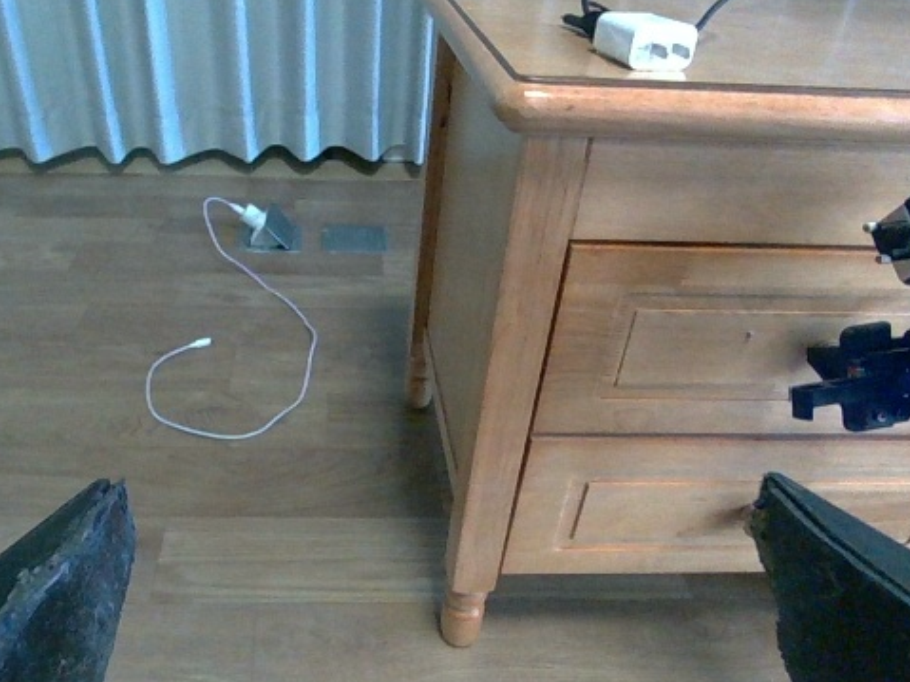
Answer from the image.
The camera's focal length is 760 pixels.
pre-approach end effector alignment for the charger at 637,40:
right: 143 millimetres / up: 15 millimetres
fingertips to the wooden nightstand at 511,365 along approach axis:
353 millimetres
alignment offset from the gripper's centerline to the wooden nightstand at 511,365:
right: 94 millimetres / down: 185 millimetres
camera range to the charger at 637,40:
405 millimetres
